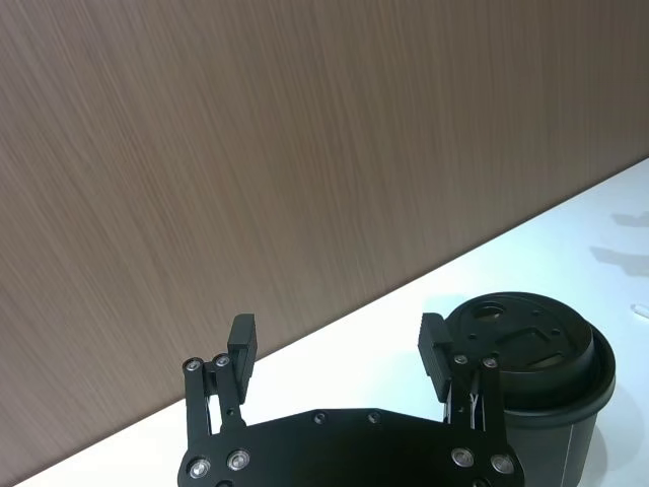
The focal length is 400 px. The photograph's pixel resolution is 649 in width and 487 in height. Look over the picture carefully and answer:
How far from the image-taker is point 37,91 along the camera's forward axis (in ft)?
0.904

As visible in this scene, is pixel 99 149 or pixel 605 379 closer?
pixel 605 379

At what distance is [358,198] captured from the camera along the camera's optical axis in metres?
0.411

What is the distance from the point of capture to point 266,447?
115mm

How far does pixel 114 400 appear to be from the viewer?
14.31 inches

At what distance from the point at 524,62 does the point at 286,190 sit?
1.049 ft

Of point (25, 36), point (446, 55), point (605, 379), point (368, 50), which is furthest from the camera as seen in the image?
point (446, 55)

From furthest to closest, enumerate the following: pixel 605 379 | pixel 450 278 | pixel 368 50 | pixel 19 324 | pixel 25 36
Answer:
pixel 450 278 > pixel 368 50 > pixel 19 324 > pixel 25 36 > pixel 605 379

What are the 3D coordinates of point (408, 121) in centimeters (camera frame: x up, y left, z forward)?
(12.8, -8.7, 41.0)

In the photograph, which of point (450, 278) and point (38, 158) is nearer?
point (38, 158)

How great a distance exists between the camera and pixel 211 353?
39.2 cm

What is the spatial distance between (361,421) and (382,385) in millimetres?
235

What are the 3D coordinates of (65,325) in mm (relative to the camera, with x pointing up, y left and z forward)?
(-66, 214, 327)

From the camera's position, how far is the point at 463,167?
0.460 meters

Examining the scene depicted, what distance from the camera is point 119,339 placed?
349 mm

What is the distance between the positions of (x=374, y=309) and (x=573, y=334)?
0.255 meters

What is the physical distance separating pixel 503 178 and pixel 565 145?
0.112 metres

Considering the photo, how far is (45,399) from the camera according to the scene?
337 mm

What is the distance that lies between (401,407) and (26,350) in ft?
1.004

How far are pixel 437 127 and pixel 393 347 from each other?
0.774ft

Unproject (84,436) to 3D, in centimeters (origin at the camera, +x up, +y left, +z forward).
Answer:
(-17.5, 21.9, 36.2)

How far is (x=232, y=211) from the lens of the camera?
0.360 meters

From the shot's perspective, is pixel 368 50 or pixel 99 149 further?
pixel 368 50
